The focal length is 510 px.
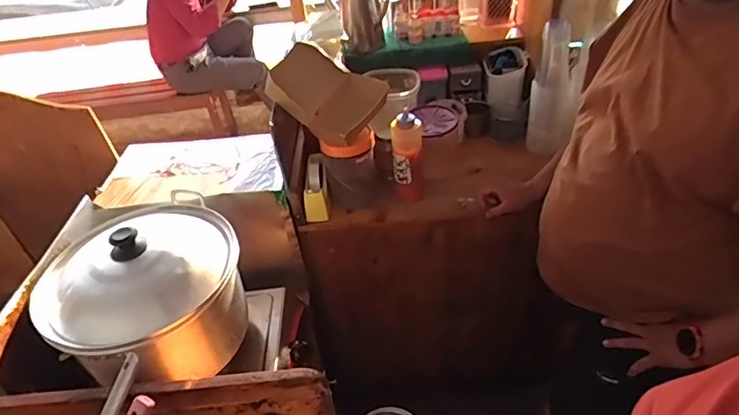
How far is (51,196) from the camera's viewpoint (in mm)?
1773

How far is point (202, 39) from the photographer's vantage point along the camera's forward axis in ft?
8.66

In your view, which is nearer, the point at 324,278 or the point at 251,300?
the point at 251,300

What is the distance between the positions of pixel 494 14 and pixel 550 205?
2.665ft

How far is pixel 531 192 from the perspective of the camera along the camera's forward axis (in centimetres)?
112.2

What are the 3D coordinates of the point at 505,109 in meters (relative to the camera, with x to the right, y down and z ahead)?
(0.379, -0.274, 1.422)

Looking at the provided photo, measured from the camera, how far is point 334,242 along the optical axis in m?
1.26

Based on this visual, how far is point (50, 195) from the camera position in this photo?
1.77 meters

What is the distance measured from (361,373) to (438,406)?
0.27 metres

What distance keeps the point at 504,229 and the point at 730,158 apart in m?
0.56

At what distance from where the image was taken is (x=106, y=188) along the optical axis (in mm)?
1568

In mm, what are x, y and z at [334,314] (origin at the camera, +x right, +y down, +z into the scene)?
(-96, 296, 1415)

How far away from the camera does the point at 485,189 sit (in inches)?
47.01

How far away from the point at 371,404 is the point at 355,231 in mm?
544

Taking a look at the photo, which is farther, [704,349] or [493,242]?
[493,242]

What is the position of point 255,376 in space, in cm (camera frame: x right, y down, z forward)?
(-15.4, 22.7, 68.6)

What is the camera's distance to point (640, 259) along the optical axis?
33.26 inches

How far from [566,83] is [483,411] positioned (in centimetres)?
98.5

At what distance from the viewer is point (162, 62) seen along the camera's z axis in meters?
2.61

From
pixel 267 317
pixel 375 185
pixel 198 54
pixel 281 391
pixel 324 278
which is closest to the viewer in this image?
pixel 281 391

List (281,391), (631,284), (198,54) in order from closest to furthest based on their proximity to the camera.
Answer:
(281,391), (631,284), (198,54)

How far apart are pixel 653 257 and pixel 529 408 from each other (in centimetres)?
87.3
